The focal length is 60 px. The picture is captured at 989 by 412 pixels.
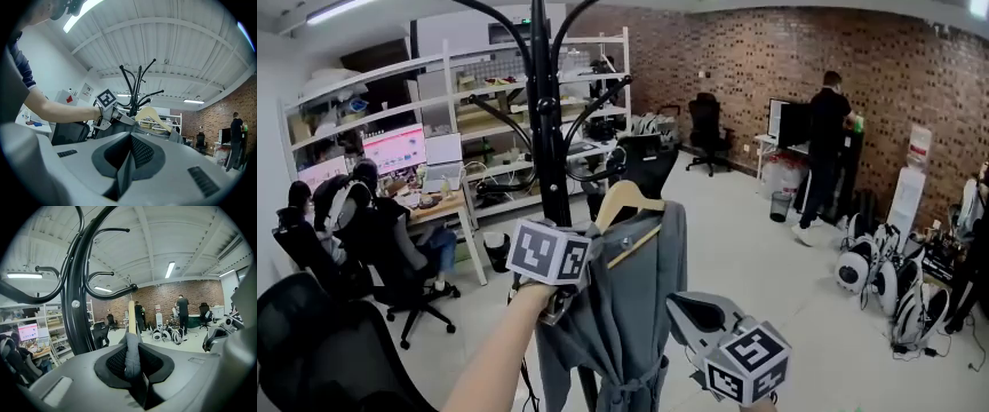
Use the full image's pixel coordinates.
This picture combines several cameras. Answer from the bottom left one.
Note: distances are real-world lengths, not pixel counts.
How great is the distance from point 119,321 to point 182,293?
3.94 meters

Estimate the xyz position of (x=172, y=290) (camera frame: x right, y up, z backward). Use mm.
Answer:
(2222, 1024, -2679)

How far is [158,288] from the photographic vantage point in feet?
9.60

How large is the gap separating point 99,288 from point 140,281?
2.17m

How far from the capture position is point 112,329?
3.89 meters

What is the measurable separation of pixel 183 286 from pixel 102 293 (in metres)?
4.88

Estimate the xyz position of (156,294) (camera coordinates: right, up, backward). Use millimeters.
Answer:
(1442, 811, -2996)

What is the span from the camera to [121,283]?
3281 millimetres

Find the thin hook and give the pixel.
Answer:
(130,281)

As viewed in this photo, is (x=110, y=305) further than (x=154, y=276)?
Yes

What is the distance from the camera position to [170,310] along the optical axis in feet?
9.18

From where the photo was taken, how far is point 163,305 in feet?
9.61

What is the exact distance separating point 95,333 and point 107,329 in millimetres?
324

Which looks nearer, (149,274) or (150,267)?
(150,267)

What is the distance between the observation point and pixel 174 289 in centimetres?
263.2

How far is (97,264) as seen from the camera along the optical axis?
1.36 m

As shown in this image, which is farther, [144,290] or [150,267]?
[144,290]

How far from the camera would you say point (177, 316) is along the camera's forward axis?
2.10 metres
